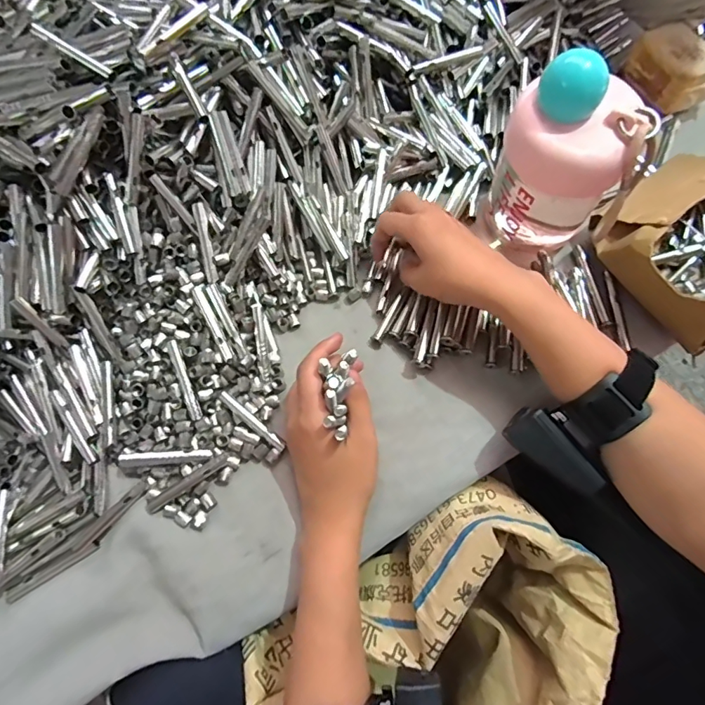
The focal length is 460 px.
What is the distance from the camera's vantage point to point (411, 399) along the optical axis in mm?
383

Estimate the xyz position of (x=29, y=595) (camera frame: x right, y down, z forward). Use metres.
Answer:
(-0.231, 0.173, 0.340)

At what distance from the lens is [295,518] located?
0.36 meters

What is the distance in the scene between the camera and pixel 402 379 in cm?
39.0

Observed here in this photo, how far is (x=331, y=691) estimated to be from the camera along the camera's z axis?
0.28 m

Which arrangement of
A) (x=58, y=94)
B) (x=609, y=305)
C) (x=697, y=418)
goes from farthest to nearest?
(x=609, y=305), (x=58, y=94), (x=697, y=418)

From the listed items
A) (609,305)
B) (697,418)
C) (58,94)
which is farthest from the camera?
(609,305)

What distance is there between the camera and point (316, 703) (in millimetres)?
275

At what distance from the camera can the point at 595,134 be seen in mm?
304

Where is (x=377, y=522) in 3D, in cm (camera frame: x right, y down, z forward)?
(2.0, 12.9, 35.4)

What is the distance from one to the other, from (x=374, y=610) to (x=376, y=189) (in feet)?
1.18

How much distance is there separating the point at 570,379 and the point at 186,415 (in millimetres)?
288

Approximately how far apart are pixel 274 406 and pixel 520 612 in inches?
10.74

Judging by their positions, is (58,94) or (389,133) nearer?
(58,94)

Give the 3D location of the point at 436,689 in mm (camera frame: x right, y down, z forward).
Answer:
(53, 210, 291)

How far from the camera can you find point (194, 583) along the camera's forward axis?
34.2 centimetres

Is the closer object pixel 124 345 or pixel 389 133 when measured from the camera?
pixel 124 345

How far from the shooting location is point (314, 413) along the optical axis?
0.32 meters

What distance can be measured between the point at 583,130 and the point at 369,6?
24.1 cm

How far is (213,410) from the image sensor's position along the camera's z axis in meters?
0.37

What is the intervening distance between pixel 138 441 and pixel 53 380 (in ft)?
0.27

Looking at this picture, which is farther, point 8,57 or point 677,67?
point 677,67

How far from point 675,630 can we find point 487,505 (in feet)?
0.53
